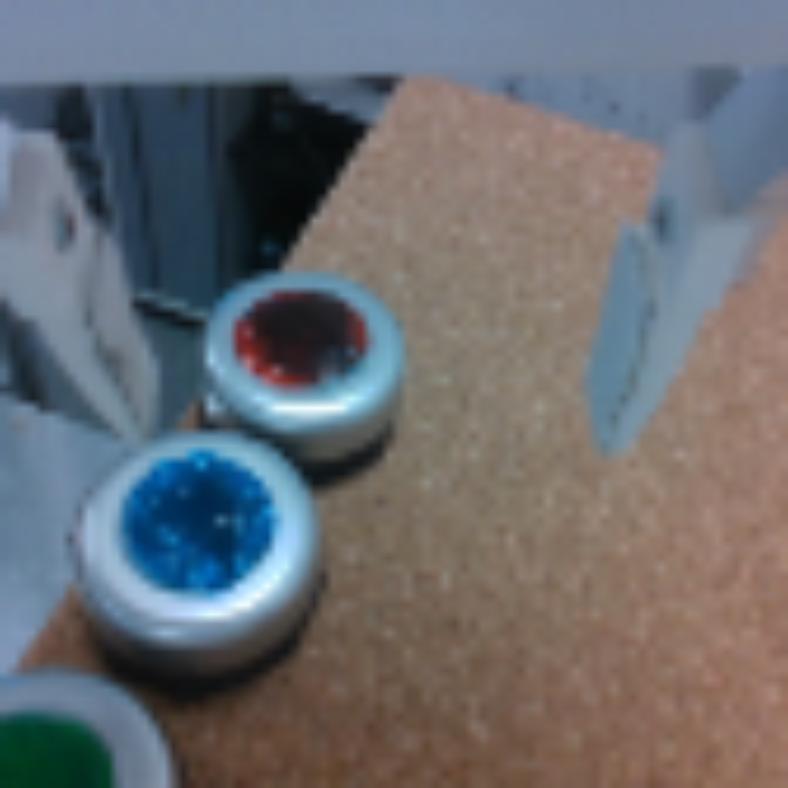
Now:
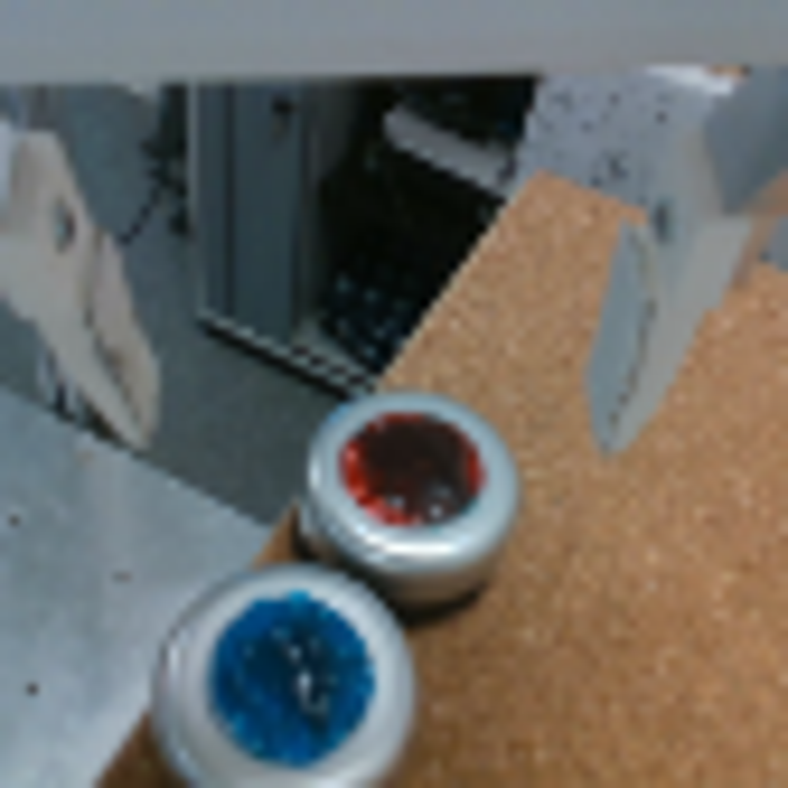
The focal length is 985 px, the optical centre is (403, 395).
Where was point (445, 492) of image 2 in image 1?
[335, 357]
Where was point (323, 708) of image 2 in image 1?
[230, 544]
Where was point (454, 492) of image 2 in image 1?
[344, 356]
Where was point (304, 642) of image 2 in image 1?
[210, 491]
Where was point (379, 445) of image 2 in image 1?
[272, 319]
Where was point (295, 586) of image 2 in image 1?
[198, 446]
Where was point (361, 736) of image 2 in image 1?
[268, 564]
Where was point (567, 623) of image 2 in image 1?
[463, 470]
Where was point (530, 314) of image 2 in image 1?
[413, 204]
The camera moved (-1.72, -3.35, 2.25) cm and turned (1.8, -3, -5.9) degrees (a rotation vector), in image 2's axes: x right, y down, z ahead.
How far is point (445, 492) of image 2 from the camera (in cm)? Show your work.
In image 1: (335, 357)
Lens distortion: small
Corrected for the turn = (335, 357) rotated by (-1.8, 3, 5.9) degrees = (389, 384)
Disparity in y = 384 - 492 = -108 px
Pixels from centre = 384 - 395 = -11 px
Depth = (focal length * move down - pixels from centre * move ahead) / disparity = (985 * (-3.35) - (-11) * 2.25) / (-108) = (-3299.75 - (-24.75)) / (-108) = -3275 / (-108) = 30.3 cm
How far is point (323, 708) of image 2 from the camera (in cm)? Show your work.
In image 1: (230, 544)
Lens distortion: small
Corrected for the turn = (230, 544) rotated by (-1.8, 3, 5.9) degrees = (266, 558)
Disparity in y = 558 - 708 = -150 px
Pixels from centre = 558 - 395 = 163 px
Depth = (focal length * move down - pixels from centre * move ahead) / disparity = (985 * (-3.35) - 163 * 2.25) / (-150) = (-3299.75 - 366.75) / (-150) = -3666.5 / (-150) = 24.4 cm
